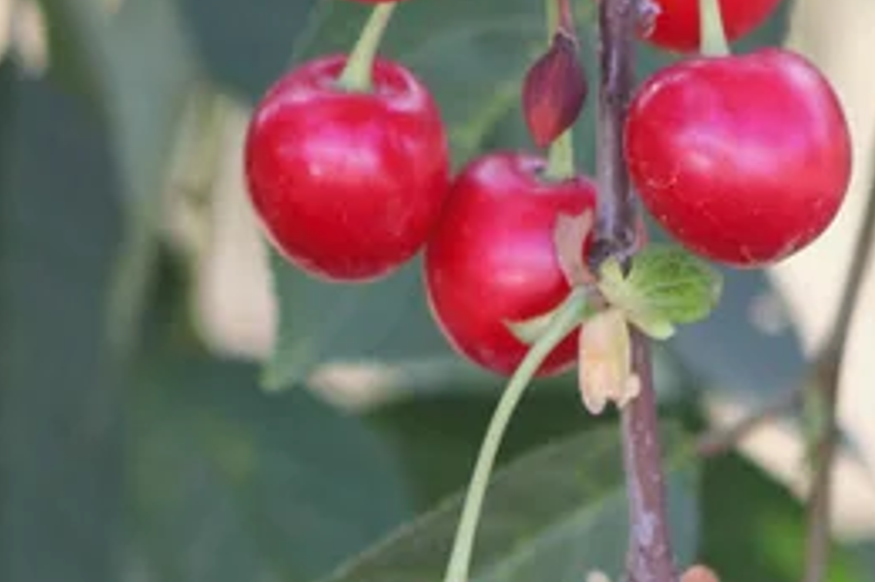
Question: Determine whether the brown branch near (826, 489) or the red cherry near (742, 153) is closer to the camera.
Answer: red cherry

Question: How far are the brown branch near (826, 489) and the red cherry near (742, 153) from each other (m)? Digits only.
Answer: 0.157

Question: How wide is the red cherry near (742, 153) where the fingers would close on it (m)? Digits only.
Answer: 0.019

